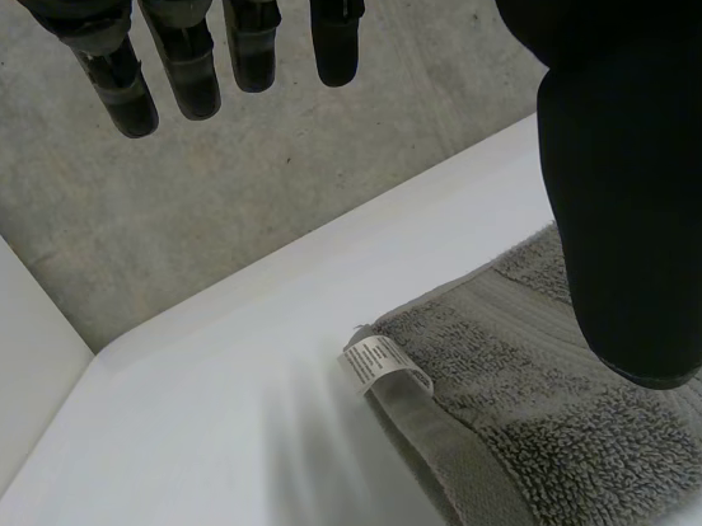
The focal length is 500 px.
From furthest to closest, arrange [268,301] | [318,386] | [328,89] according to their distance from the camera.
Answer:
[328,89] → [268,301] → [318,386]

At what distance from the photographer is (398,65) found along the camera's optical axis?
26.07 inches

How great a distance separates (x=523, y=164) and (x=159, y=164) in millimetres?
442

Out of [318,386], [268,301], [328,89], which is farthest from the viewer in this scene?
[328,89]

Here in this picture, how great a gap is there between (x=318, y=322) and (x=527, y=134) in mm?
396

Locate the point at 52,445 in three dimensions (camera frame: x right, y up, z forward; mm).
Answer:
(-272, -167, 449)

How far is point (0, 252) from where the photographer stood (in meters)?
0.588

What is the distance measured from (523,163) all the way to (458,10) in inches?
9.84

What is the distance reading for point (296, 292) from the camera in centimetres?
51.4

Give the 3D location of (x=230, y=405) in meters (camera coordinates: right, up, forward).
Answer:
(-0.089, -0.106, 0.367)

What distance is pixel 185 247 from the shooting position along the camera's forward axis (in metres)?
0.670

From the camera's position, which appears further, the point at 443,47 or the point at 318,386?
the point at 443,47

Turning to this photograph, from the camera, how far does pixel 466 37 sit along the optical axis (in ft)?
2.198

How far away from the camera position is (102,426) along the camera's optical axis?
1.429 feet

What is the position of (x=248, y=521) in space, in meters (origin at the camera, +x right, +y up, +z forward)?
(-0.052, -0.132, 0.249)

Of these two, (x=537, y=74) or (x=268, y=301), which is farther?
(x=537, y=74)

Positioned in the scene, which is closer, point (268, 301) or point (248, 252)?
point (268, 301)

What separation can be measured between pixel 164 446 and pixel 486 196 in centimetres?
37.7

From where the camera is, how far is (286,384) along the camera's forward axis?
1.186 ft

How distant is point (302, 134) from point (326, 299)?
283mm

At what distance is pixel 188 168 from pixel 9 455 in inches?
14.63

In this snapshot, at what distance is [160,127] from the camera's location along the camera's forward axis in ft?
2.053

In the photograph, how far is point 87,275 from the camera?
656mm
